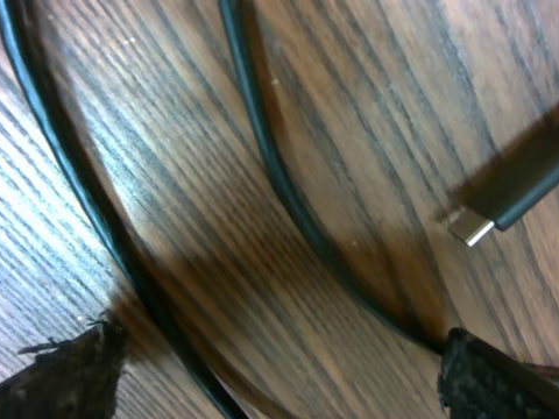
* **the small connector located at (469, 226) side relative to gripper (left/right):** Right.
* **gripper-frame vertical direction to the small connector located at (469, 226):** Up.
